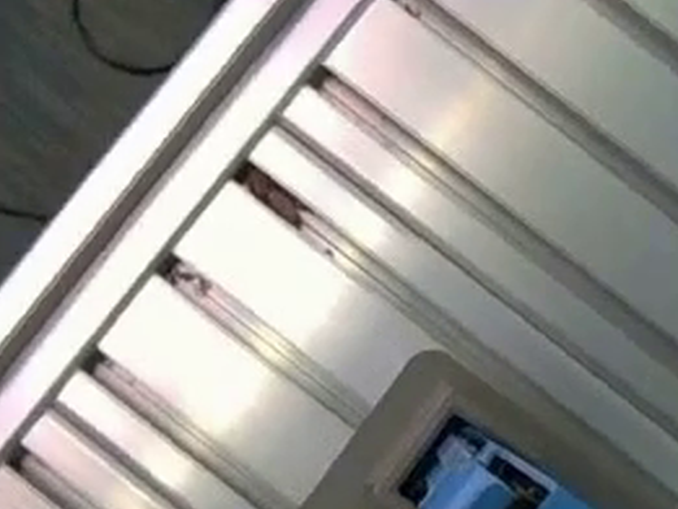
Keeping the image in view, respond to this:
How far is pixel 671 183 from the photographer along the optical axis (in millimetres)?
341

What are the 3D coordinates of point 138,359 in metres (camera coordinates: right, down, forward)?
(-0.066, 0.035, 0.345)

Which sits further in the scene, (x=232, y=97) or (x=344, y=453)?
(x=232, y=97)

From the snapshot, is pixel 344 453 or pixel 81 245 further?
pixel 81 245

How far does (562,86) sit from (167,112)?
0.433 ft

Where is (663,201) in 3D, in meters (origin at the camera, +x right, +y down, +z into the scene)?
(0.109, -0.018, 0.342)

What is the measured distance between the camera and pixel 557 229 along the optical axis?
1.120 ft

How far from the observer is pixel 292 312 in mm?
343

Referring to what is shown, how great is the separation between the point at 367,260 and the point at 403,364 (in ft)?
0.122

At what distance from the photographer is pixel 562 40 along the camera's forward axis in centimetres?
34.9

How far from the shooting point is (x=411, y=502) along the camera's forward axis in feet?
0.953

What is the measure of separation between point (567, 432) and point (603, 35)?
0.439ft

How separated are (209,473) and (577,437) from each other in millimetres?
122

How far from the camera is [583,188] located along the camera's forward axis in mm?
343

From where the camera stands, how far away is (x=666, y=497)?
1.080 ft

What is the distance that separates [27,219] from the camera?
1.223m

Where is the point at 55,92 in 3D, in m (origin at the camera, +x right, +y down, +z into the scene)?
(-0.325, -0.185, 1.239)

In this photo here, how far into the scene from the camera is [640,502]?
32.2 centimetres

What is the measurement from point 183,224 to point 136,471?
0.273ft

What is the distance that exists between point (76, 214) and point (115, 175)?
0.060 feet
